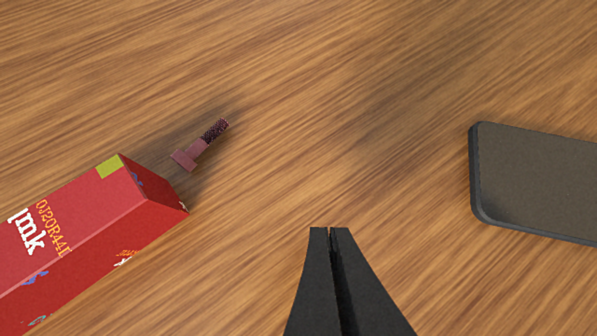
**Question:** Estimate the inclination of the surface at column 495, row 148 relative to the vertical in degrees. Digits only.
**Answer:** 90

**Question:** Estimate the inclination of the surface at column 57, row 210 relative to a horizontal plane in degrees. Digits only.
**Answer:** 0

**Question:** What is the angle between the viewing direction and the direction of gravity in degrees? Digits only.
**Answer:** 20

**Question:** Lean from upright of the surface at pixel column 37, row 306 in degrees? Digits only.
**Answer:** 0

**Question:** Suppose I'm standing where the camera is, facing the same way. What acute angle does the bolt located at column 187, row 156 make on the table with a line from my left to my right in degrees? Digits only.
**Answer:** 51

